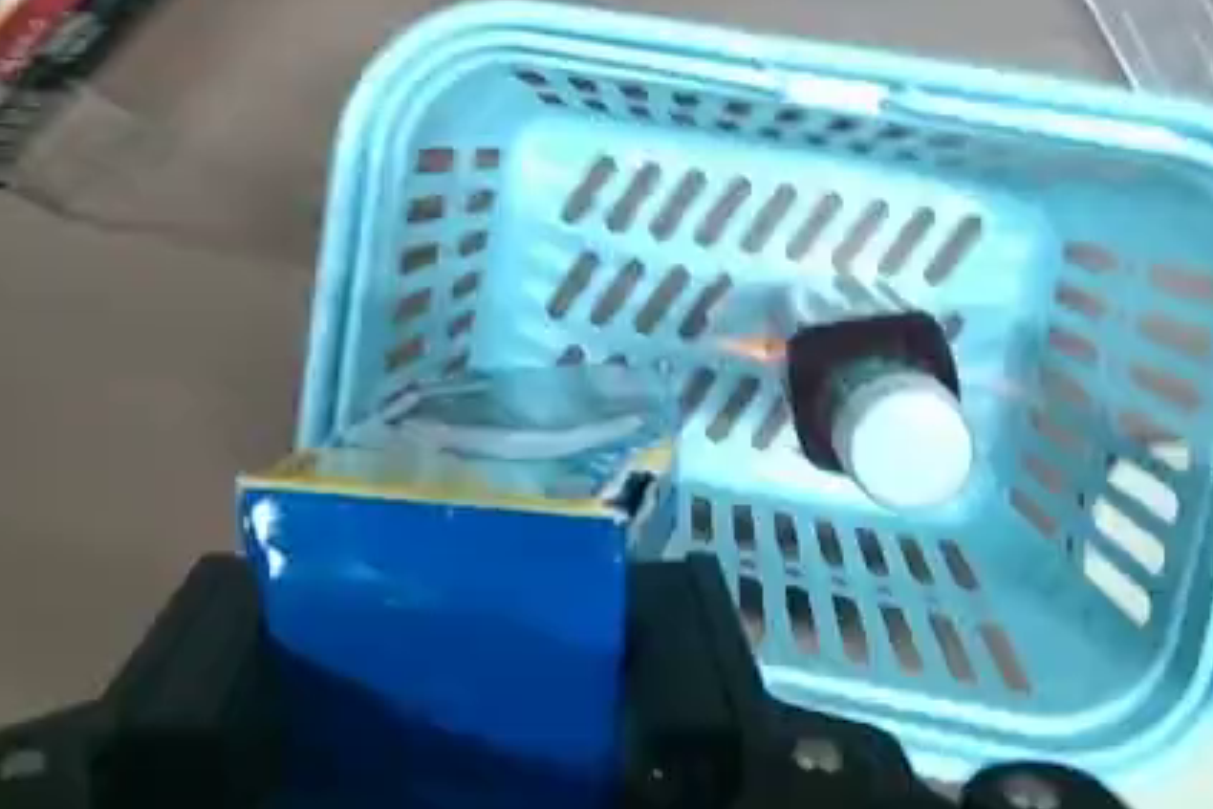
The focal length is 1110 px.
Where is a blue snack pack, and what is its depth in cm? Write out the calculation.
Location: (443, 555)
Edges: (267, 621), (622, 632)
Apparent span = √((622 - 267)² + (632 - 621)²) = 355 px
Physical span ≈ 4.0 cm
Distance from the camera = focal length × physical span / apparent span = 1110 × 4.0 / 355 = 12.5 cm
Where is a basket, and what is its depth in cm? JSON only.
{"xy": [569, 182], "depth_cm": 54.2}
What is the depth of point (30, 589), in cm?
60.8
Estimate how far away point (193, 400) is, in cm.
58.4
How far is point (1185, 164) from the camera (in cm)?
35.3
